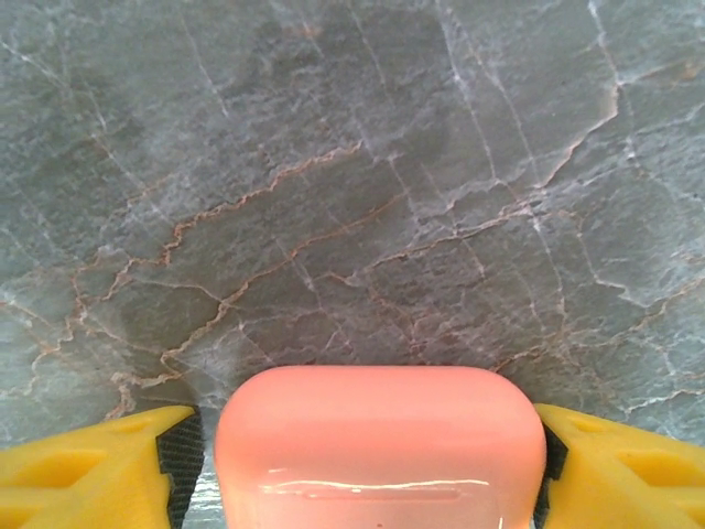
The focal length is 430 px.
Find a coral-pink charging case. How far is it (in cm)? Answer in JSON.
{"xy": [324, 446], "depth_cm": 6.9}
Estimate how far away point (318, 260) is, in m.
0.079
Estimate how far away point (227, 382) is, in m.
0.089
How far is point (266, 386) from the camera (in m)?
0.076
